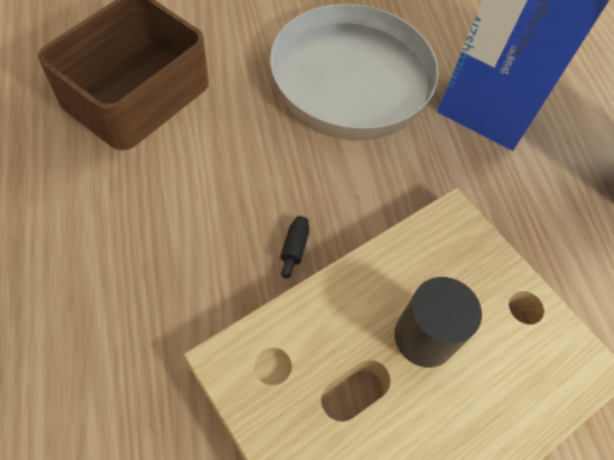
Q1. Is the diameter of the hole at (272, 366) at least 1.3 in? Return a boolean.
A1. False

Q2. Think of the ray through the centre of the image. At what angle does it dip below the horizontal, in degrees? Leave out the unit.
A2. 61

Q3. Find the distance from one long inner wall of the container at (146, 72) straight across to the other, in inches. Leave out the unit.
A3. 2.3

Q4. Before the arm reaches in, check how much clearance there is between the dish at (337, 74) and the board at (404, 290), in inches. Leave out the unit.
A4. 2.2

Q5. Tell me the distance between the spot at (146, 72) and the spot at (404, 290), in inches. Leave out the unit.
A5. 8.7

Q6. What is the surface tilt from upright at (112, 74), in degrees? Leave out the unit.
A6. 90

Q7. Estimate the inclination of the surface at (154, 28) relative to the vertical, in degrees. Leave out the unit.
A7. 0

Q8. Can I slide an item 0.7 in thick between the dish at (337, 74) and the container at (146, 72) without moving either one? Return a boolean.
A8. True

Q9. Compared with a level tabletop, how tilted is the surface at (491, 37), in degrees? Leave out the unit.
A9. 90

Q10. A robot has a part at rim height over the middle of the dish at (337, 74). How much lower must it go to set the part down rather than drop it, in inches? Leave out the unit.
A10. 0.6

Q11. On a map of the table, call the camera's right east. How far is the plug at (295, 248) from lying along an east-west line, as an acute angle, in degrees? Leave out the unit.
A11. 76

